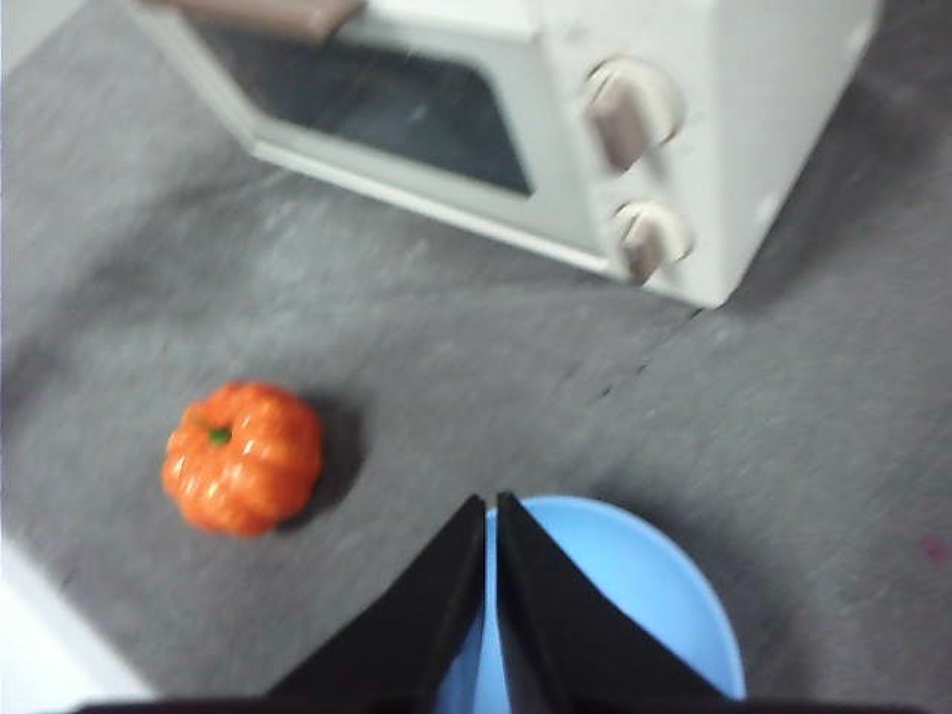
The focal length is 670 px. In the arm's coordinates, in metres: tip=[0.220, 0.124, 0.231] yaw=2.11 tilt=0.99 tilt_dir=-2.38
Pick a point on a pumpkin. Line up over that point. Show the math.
Pumpkin: pixel (241, 457)
Spot straight below the gripper: (640, 681)
Error right in the image ≈ -0.180 m
Error up in the image ≈ 0.100 m
Image right, in the arm's axes = (cos(yaw), sin(yaw)) = (cos(2.11), sin(2.11)) = (-0.513, 0.858)
Image up, in the arm's axes = (-sin(yaw), cos(yaw)) = (-0.858, -0.513)
Move = error right × image right + error up × image up = -0.180 × (-0.513, 0.858) + 0.100 × (-0.858, -0.513) = (0.007, -0.206) m
Goal = tip + move = (0.220, 0.124) + (0.007, -0.206) = (0.227, -0.082) m
Length of the move = √(0.007² + (-0.206)²) = 0.206 m
Lined up before moving (within 0.02 m)? 0.206 ≥ 0.02, so no
